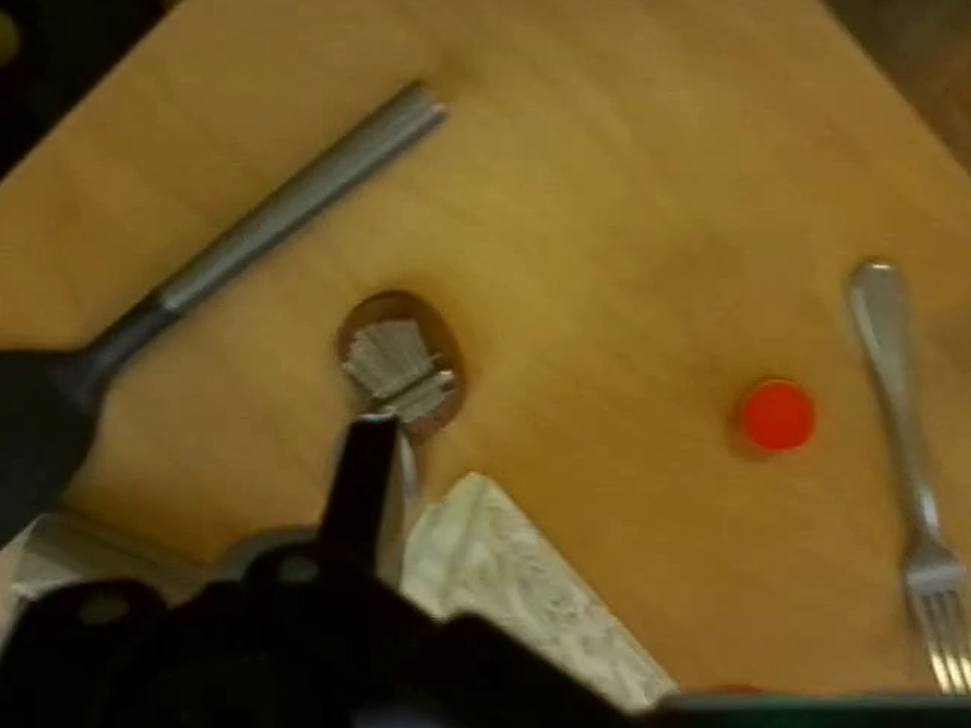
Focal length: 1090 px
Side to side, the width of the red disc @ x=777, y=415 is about 3.6 centimetres.
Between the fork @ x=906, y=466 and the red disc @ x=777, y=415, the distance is 6.1 centimetres.
